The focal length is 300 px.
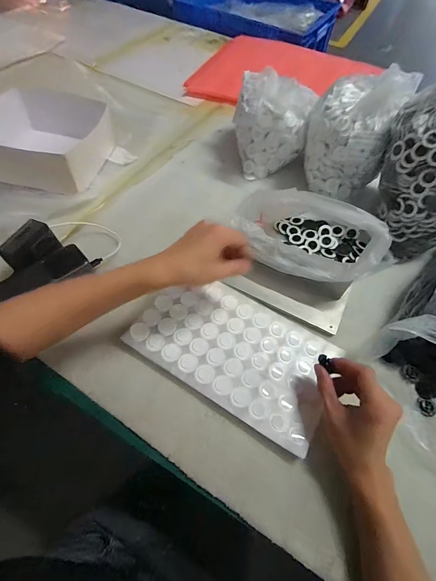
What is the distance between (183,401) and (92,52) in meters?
1.150

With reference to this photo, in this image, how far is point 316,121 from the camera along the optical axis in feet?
1.818

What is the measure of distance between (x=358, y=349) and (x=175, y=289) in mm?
290

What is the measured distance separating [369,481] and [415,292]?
289mm

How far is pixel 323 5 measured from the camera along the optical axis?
3.562ft

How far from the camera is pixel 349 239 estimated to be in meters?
0.567

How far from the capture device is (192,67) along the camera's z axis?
98.4cm

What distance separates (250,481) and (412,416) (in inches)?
9.17

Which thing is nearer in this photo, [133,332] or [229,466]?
[229,466]

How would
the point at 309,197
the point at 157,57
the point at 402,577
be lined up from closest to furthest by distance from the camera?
1. the point at 402,577
2. the point at 309,197
3. the point at 157,57

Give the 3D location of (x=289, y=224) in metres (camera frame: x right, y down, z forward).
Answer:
(0.139, -0.129, 0.578)

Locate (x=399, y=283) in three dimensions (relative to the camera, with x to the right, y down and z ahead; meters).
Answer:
(0.315, -0.012, 0.516)

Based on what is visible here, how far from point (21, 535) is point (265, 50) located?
1222 mm

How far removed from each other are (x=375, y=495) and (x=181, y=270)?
0.321 m

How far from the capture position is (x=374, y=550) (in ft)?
1.002

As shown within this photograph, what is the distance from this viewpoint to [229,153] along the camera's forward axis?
70.8 cm

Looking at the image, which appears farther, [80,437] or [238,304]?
[238,304]

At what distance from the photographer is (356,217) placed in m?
0.440

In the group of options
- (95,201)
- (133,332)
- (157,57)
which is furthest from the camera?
(157,57)

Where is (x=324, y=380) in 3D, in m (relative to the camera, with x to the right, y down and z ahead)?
(0.130, 0.110, 0.363)

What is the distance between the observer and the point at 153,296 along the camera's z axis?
464 mm

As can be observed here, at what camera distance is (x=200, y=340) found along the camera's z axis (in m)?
0.439

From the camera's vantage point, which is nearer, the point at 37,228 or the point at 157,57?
the point at 37,228
